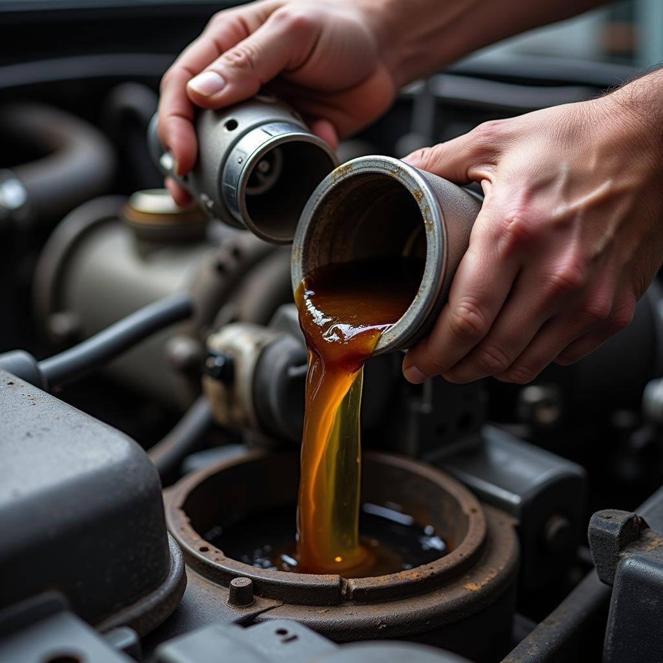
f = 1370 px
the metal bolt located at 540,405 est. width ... 2.5 centimetres
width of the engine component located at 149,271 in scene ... 14.2 centimetres
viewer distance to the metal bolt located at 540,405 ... 82.5 centimetres
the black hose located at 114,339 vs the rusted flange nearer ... the rusted flange
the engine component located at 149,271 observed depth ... 94.9 centimetres
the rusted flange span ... 16.5 centimetres
